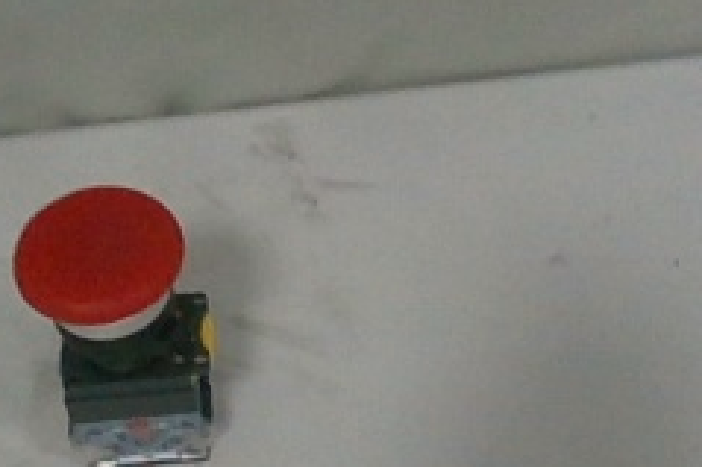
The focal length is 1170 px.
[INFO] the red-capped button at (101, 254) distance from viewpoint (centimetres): 25.7
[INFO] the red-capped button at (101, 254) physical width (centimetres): 3.7
